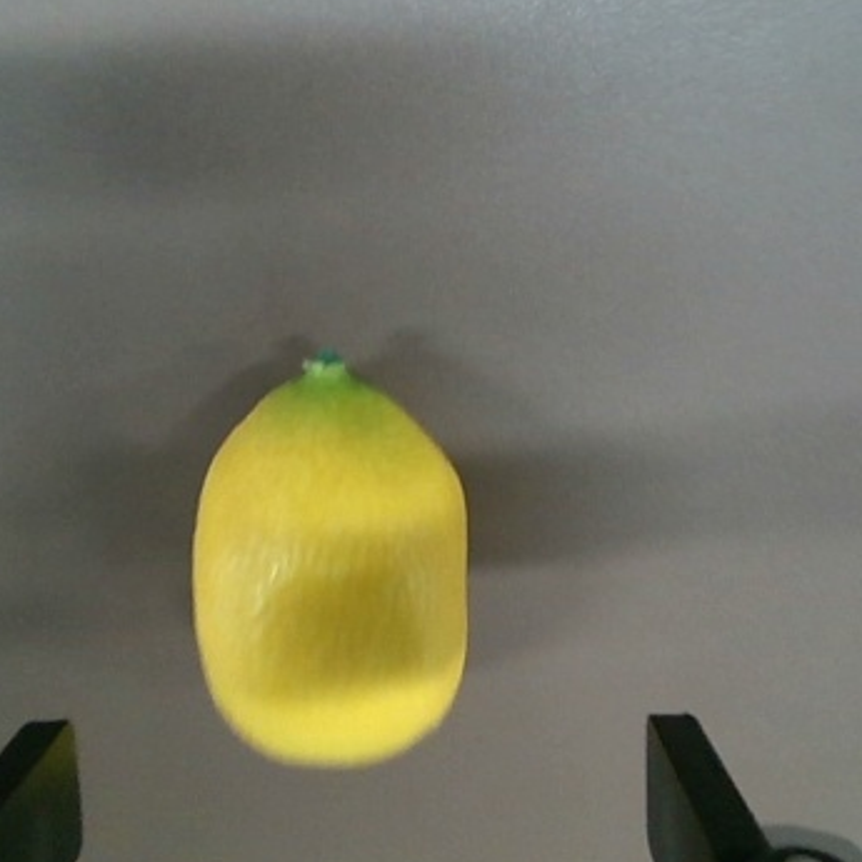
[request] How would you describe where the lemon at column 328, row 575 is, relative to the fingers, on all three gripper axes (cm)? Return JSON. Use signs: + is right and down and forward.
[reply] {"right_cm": -1.0, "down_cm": -1.4, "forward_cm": 4.0}
